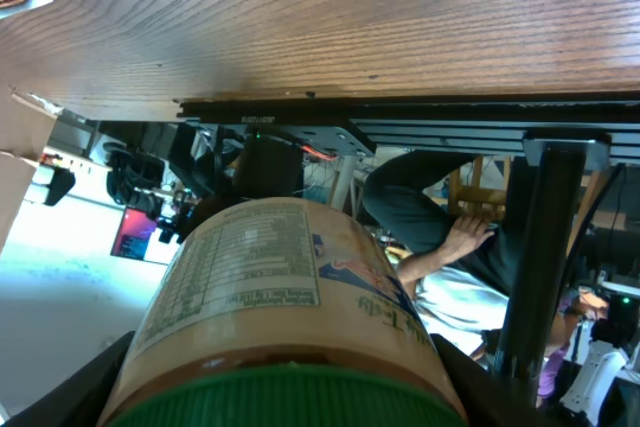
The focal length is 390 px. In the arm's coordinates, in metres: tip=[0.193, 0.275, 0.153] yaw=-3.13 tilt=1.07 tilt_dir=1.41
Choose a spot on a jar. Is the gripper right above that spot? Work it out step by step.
Jar: at (273, 279)
Going straight down, the gripper lands at: (330, 231)
Gap right in the picture: about -0.010 m
Gap up in the picture: about 0.021 m (measured parallel to the ground, though from here the point appears below the landing spot)
Picture right, in the arm's axes = (cos(yaw), sin(yaw)) = (cos(-3.13), sin(-3.13)) = (-1.000, -0.012)
Picture up, in the arm's axes = (-sin(yaw), cos(yaw)) = (0.012, -1.000)
Move = gap right * picture right + gap up * picture up = -0.010 * (-1.000, -0.012) + 0.021 * (0.012, -1.000) = (0.010, -0.021) m
Target = tip + move = (0.193, 0.275) + (0.010, -0.021) = (0.203, 0.254) m
Length of the move = sqrt(0.010^2 + (-0.021)^2) = 0.023 m
Lined up (within 0.02 m)? 0.023 >= 0.02, so no
